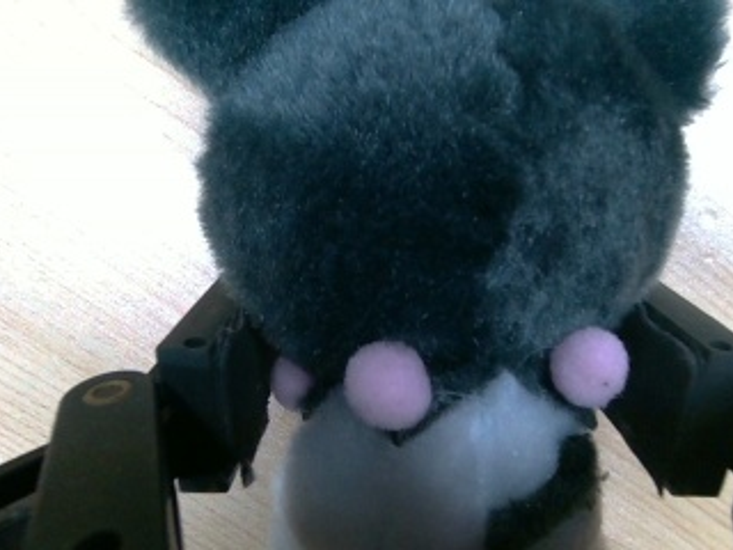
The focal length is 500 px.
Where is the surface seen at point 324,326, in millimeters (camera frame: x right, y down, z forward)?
(-6, 7, 68)

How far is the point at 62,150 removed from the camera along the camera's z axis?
0.11 metres

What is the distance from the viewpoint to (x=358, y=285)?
0.07 metres

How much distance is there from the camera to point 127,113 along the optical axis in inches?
4.12

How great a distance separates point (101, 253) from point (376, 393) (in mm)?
78

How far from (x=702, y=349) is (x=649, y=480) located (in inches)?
2.47

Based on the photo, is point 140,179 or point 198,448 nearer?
point 198,448

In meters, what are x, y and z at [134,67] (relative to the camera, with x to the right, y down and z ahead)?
(-0.047, -0.042, 0.103)

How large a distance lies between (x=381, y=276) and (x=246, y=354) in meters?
0.03

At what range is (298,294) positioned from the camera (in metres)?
0.07

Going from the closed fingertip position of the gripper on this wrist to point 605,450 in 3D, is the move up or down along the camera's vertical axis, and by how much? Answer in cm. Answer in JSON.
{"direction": "down", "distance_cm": 3.3}

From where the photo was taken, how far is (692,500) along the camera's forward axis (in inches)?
4.39

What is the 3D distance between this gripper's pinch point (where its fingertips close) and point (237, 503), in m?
0.07

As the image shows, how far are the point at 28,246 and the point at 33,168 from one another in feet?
0.06

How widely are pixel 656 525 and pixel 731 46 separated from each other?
0.11m

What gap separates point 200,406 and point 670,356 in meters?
0.07

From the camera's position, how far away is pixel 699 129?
0.10m

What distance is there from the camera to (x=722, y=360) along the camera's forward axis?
0.06 metres

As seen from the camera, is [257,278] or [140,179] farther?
[140,179]

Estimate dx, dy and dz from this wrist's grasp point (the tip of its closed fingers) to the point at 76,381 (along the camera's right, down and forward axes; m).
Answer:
(-0.079, 0.018, 0.003)

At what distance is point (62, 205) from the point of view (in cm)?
10.9

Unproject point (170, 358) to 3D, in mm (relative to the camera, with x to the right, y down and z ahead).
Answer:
(-26, 11, 68)

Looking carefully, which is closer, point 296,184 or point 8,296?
point 296,184

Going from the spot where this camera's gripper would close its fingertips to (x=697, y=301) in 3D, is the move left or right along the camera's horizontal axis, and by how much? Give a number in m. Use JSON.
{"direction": "right", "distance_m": 0.058}

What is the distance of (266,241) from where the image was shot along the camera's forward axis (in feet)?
0.22
